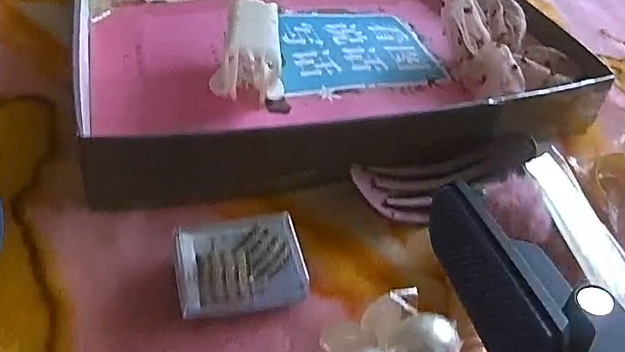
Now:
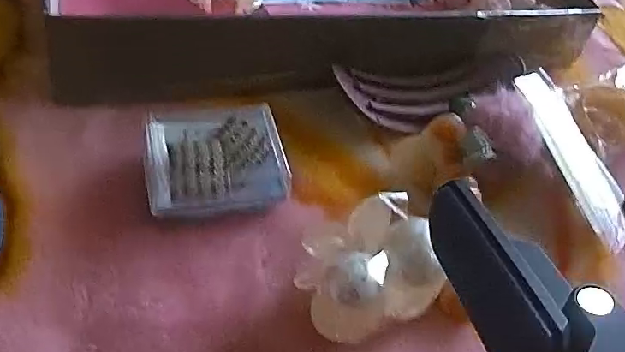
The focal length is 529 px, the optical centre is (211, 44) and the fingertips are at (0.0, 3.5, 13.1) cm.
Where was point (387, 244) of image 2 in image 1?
[396, 340]
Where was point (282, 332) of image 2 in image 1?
out of view
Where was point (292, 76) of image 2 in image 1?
[312, 176]
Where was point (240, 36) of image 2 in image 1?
[262, 142]
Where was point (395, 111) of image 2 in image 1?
[410, 204]
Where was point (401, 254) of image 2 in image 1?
[409, 348]
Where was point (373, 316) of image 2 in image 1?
out of view
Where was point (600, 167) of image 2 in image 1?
[610, 239]
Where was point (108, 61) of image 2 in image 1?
[138, 174]
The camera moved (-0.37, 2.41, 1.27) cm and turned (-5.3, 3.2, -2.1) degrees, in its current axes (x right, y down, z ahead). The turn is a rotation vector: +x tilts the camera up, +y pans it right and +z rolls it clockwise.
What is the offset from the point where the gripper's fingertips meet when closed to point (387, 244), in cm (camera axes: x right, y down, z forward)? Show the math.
Same point in image 1: (396, 340)
Lens distortion: too large to triangulate
Estimated depth ≈ 13.7 cm
Right of the camera ≈ 5.0 cm
Down from the camera ≈ 5.7 cm
From the fingertips = (right, down, depth) - fingertips = (5.0, 5.7, 13.7) - (0.0, 3.5, 13.1) = (5.0, 2.2, 0.6) cm
Between the fingers? no
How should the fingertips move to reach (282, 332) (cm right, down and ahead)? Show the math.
Same point in image 1: out of view, so can't triangulate
Estimated depth ≈ 13.9 cm
Right of the camera ≈ 2.1 cm
Down from the camera ≈ 8.6 cm
From the fingertips = (right, down, depth) - fingertips = (2.1, 8.6, 13.9) - (0.0, 3.5, 13.1) = (2.1, 5.1, 0.8) cm
Between the fingers? no
